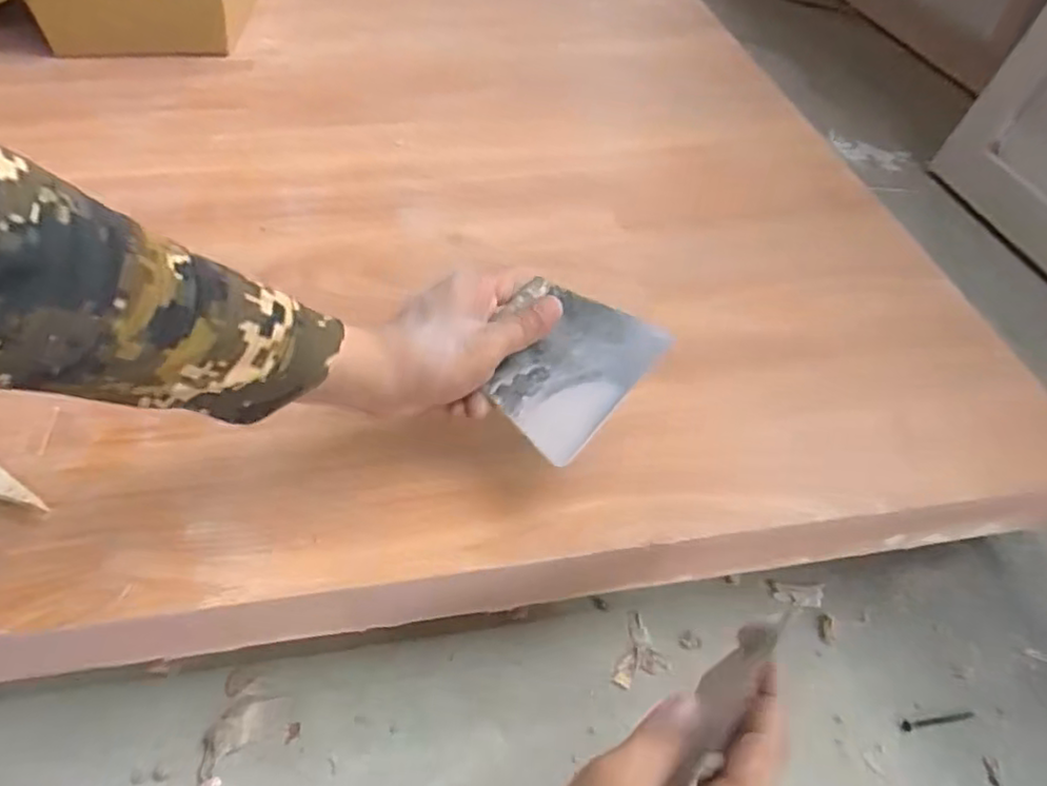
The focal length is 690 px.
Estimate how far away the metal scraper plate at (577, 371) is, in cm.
43.0
